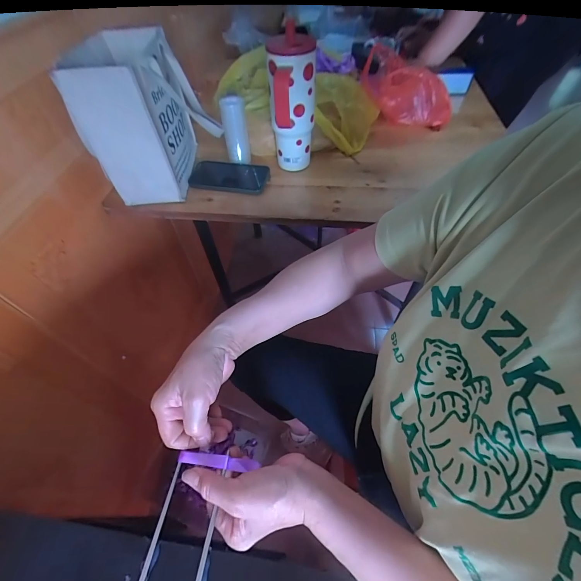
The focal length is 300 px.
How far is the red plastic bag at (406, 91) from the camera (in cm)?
70.7
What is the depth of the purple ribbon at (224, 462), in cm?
30.3
